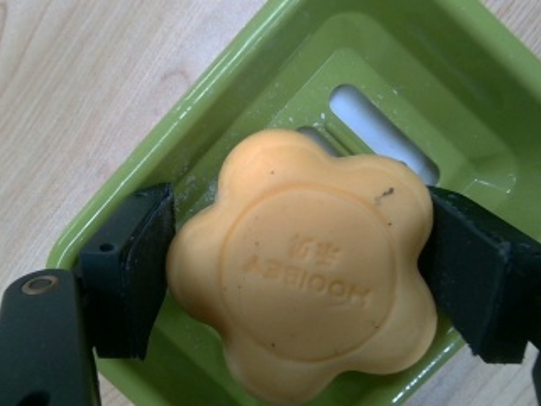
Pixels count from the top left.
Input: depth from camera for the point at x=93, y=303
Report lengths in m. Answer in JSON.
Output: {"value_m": 0.064}
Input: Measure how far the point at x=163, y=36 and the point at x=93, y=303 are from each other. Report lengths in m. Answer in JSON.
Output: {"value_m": 0.092}
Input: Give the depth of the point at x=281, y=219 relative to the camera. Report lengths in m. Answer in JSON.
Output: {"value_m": 0.063}
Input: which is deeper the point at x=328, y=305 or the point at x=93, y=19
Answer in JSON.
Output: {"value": "point at x=93, y=19"}
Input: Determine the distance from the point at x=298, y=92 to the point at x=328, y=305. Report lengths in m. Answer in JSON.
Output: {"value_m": 0.068}
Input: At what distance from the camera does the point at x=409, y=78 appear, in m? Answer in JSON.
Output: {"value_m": 0.107}
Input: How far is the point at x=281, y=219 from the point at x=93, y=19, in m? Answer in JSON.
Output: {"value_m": 0.103}
